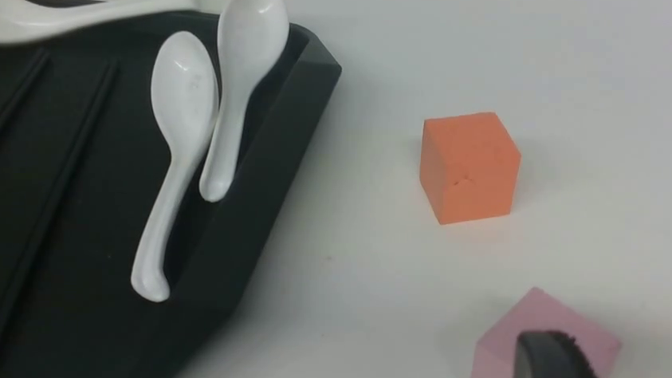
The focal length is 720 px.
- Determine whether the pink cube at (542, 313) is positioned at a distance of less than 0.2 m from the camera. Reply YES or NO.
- NO
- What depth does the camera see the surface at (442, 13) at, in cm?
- About 50.1 cm
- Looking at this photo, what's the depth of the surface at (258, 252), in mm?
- About 306 mm
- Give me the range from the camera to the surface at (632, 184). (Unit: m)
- About 0.355 m
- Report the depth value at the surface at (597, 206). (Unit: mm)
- About 345 mm
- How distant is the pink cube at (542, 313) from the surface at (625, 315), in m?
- About 0.054 m
